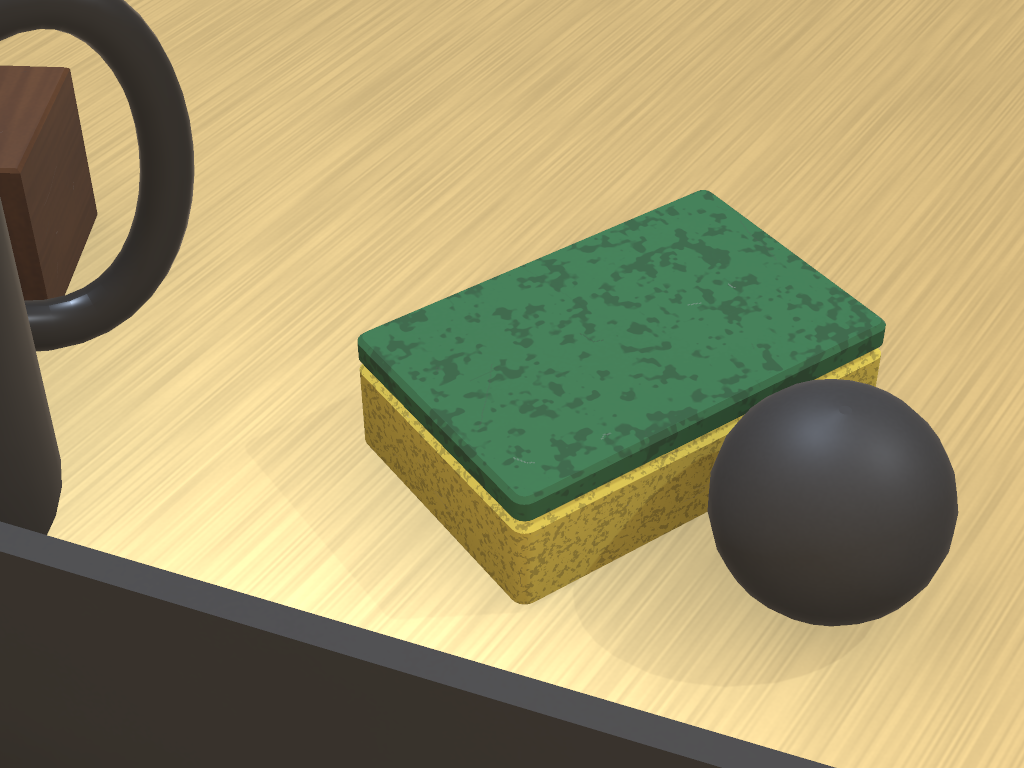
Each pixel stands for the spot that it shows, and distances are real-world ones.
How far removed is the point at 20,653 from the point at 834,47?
299mm

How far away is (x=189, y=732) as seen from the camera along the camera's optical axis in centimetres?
24.5

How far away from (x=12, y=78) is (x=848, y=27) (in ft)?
0.717

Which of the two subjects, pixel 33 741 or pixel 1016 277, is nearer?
pixel 33 741

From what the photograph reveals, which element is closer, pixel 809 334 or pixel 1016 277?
pixel 809 334

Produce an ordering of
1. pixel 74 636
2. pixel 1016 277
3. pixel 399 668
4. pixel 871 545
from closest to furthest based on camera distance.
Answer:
pixel 399 668, pixel 74 636, pixel 871 545, pixel 1016 277

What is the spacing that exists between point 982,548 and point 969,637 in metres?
0.023

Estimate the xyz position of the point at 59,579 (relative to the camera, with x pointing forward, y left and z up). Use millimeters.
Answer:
(234, 58, -25)

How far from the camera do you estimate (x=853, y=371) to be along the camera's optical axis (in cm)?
34.5

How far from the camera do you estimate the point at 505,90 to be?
18.06 inches

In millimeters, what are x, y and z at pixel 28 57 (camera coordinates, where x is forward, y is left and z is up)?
(472, 126, 85)

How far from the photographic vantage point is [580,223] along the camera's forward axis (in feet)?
1.363

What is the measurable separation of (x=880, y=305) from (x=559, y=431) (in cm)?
10.4

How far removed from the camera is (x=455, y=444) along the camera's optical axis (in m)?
0.320

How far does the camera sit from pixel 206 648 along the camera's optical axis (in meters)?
0.231

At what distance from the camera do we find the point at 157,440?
1.184ft

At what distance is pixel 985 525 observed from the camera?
1.122 ft
